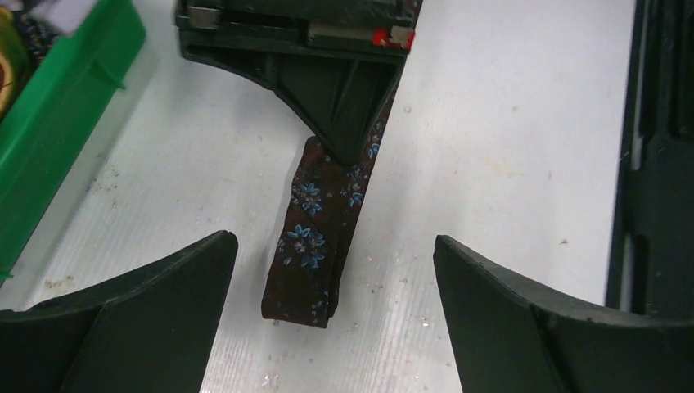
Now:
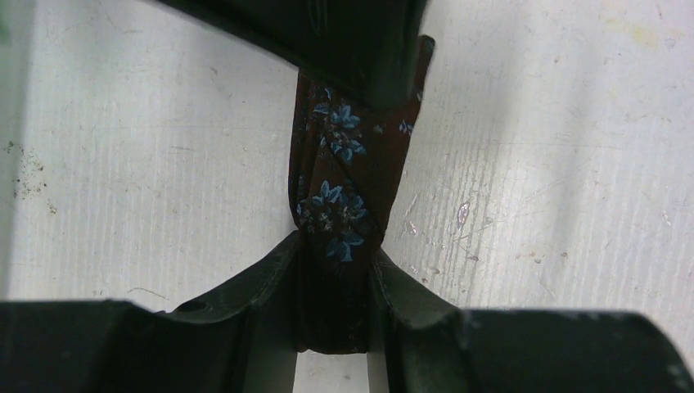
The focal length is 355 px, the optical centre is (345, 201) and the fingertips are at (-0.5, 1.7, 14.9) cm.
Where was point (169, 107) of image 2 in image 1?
[225, 152]
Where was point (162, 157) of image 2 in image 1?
[211, 183]
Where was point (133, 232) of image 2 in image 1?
[174, 230]
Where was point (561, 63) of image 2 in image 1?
[457, 175]
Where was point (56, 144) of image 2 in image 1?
[135, 161]
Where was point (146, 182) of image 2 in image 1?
[194, 198]
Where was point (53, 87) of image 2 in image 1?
[146, 125]
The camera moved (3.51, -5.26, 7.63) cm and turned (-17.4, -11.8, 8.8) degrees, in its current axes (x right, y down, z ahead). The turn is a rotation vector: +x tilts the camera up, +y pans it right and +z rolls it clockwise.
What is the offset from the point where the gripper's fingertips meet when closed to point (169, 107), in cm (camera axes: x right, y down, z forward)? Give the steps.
Match in image 1: (225, 152)
Lens distortion: small
Without the rotation = (225, 152) rotated by (17.4, 11.8, -8.8) degrees = (281, 54)
Shift in x = 281 − 169 = 112 px
Pixels from centre = 281 − 345 = -64 px
Depth = (focal length × move right − pixels from centre × move ahead) / shift = (355 × 3.51 − (-64) × 7.63) / 112 = (1246.05 − (-488.32)) / 112 = 1734.37 / 112 = 15.5 cm
Right of the camera = (x − centre x) × depth / focal length = (169 − 345) × 15.5 / 355 = -7.7 cm
Down from the camera = (y − centre y) × depth / focal length = (107 − 201) × 15.5 / 355 = -4.1 cm
Offset = (right, down, depth) − fingertips = (-7.7, -4.1, 15.5) − (-0.5, 1.7, 14.9) = (-7.2, -5.8, 0.6) cm
Between the fingers? no
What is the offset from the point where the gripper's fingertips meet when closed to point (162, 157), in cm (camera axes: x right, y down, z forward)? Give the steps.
Match in image 1: (211, 183)
Lens distortion: small
Without the rotation = (211, 183) rotated by (17.4, 11.8, -8.8) degrees = (275, 90)
Shift in x = 275 − 162 = 113 px
Pixels from centre = 275 − 345 = -70 px
Depth = (focal length × move right − pixels from centre × move ahead) / shift = (355 × 3.51 − (-70) × 7.63) / 113 = (1246.05 − (-534.1)) / 113 = 1780.15 / 113 = 15.8 cm
Right of the camera = (x − centre x) × depth / focal length = (162 − 345) × 15.8 / 355 = -8.1 cm
Down from the camera = (y − centre y) × depth / focal length = (157 − 201) × 15.8 / 355 = -2.0 cm
Offset = (right, down, depth) − fingertips = (-8.1, -2.0, 15.8) − (-0.5, 1.7, 14.9) = (-7.6, -3.7, 0.9) cm
Between the fingers? no
